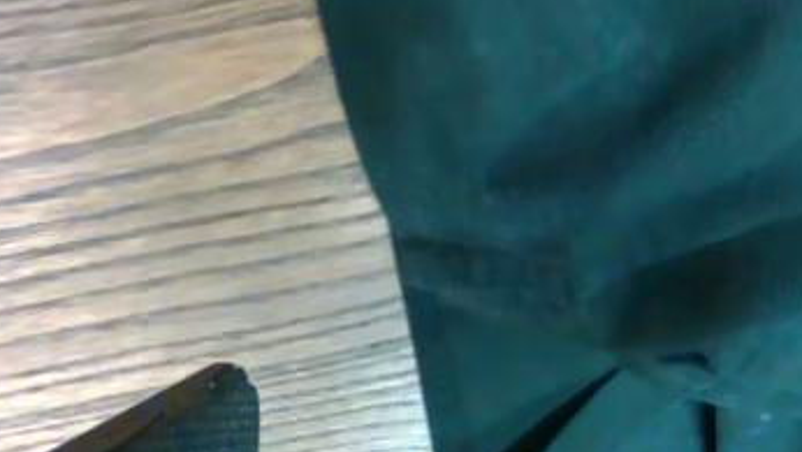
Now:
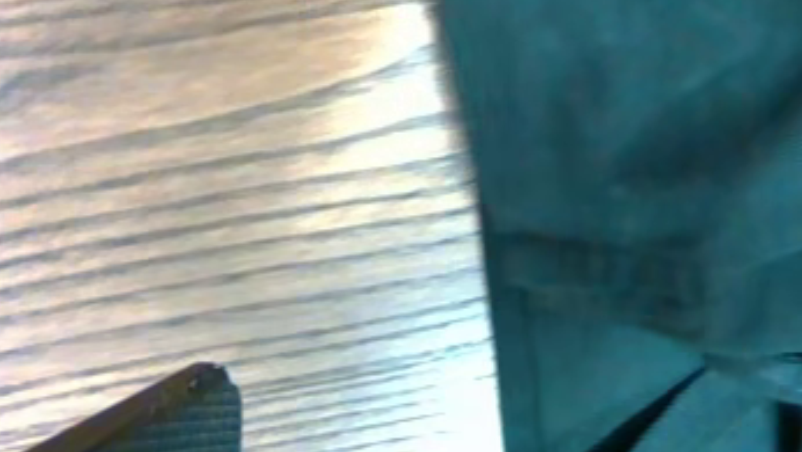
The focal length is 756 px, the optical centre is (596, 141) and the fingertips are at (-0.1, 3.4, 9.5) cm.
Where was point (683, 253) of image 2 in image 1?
[557, 259]
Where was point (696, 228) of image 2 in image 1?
[568, 234]
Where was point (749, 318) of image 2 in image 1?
[629, 321]
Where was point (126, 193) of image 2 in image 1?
[49, 205]
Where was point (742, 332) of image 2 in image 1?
[624, 334]
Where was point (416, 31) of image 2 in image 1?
[311, 43]
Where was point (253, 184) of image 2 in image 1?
[169, 194]
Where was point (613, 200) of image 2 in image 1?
[487, 208]
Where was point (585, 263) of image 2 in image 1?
[468, 268]
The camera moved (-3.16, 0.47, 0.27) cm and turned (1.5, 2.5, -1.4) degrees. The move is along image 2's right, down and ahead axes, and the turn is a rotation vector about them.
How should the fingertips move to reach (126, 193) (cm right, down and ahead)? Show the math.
Match in image 1: (49, 205)
Lens distortion: small
Without the rotation = (49, 205) rotated by (-1.5, -2.5, 1.4) degrees = (-6, 213)
Parallax in x = -6 - 126 = -132 px
Pixels from centre = -6 - 596 = -602 px
Depth = (focal length * move right - pixels from centre * move ahead) / parallax = (756 * (-3.16) - (-602) * 0.27) / (-132) = (-2388.96 - (-162.54)) / (-132) = -2226.42 / (-132) = 16.9 cm
Right of the camera = (x - centre x) * depth / focal length = (126 - 596) * 16.9 / 756 = -10.5 cm
Down from the camera = (y - centre y) * depth / focal length = (193 - 141) * 16.9 / 756 = 1.2 cm
Offset = (right, down, depth) - fingertips = (-10.5, 1.2, 16.9) - (-0.1, 3.4, 9.5) = (-10.4, -2.2, 7.4) cm
Between the fingers? no
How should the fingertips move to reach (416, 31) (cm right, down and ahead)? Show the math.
Match in image 1: (311, 43)
Lens distortion: small
Without the rotation = (311, 43) rotated by (-1.5, -2.5, 1.4) degrees = (276, 54)
Parallax in x = 276 - 416 = -140 px
Pixels from centre = 276 - 596 = -320 px
Depth = (focal length * move right - pixels from centre * move ahead) / parallax = (756 * (-3.16) - (-320) * 0.27) / (-140) = (-2388.96 - (-86.4)) / (-140) = -2302.56 / (-140) = 16.4 cm
Right of the camera = (x - centre x) * depth / focal length = (416 - 596) * 16.4 / 756 = -3.9 cm
Down from the camera = (y - centre y) * depth / focal length = (31 - 141) * 16.4 / 756 = -2.4 cm
Offset = (right, down, depth) - fingertips = (-3.9, -2.4, 16.4) - (-0.1, 3.4, 9.5) = (-3.8, -5.8, 6.9) cm
Between the fingers? no
